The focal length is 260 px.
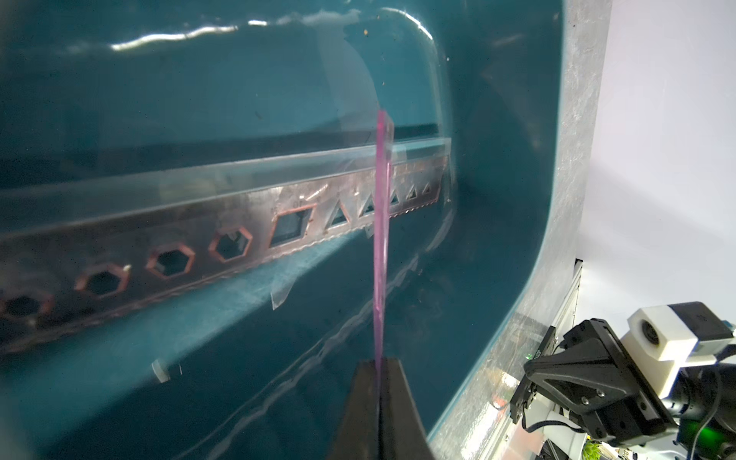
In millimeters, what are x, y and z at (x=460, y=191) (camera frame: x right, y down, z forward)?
(63, -23, 178)

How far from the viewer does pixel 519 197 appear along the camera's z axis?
0.508 feet

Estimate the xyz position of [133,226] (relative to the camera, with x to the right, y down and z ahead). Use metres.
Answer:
(-0.072, 0.000, 0.078)

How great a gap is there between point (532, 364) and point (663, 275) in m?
0.54

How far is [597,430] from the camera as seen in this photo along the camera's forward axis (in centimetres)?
24.6

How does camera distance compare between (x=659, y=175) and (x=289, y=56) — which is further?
(x=659, y=175)

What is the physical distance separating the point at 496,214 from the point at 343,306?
4.35 inches

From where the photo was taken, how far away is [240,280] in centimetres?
10.4

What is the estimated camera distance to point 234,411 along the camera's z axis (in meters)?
0.11

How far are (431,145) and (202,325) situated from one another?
14.2 cm

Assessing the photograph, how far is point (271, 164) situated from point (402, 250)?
9.5 centimetres

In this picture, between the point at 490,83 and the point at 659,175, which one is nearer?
the point at 490,83

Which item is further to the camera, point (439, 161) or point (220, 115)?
point (439, 161)

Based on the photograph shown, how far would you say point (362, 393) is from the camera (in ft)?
0.25

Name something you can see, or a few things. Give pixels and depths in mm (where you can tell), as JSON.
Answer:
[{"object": "brown stencil ruler", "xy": [223, 246], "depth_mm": 96}, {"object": "thin purple ruler", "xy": [382, 238]}, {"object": "clear straight ruler", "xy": [238, 175]}]

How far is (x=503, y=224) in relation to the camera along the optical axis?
16.3cm

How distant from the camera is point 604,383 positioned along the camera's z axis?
225 mm

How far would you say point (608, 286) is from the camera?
2.093 ft
